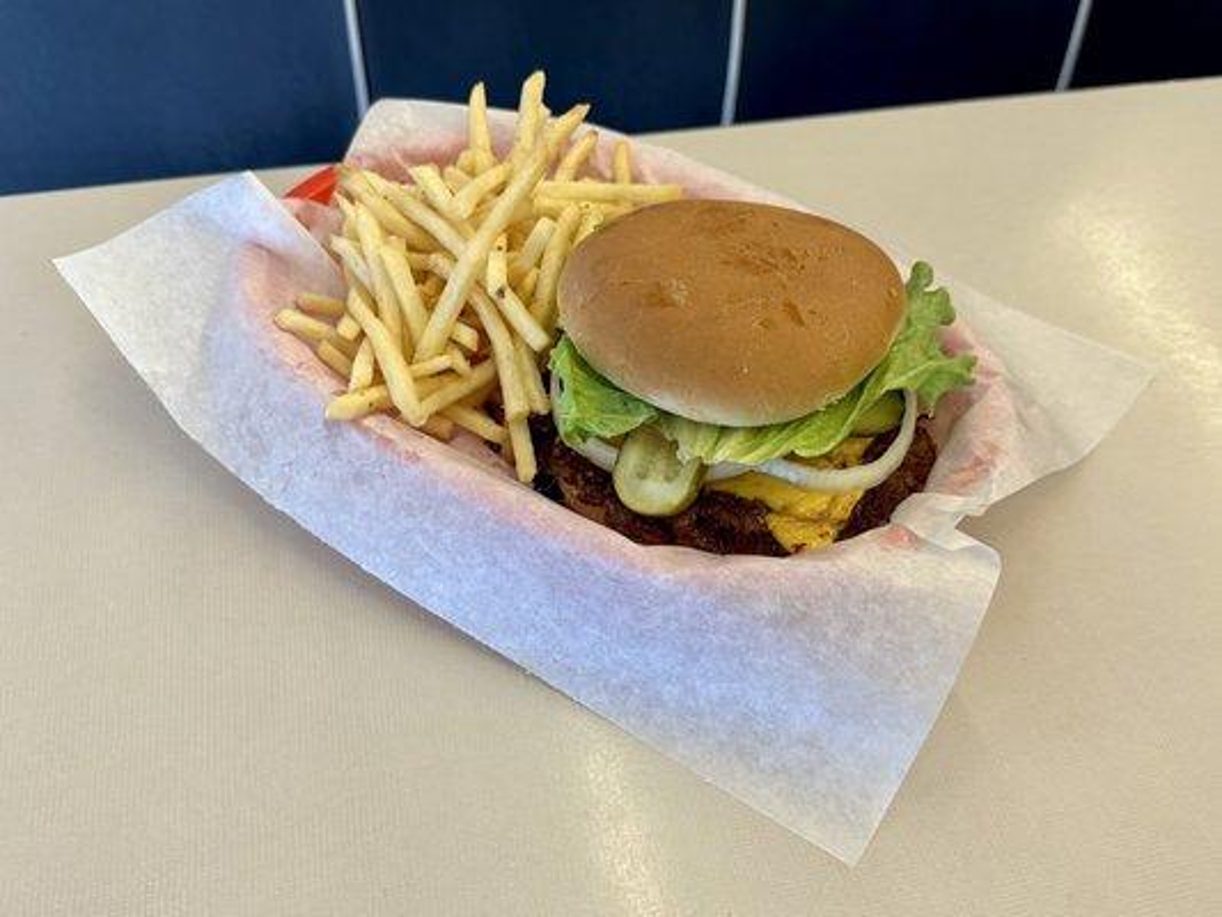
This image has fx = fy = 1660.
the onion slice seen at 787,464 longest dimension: 9.7 centimetres
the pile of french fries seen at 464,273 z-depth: 50.7 centimetres
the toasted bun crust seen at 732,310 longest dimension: 10.1 centimetres
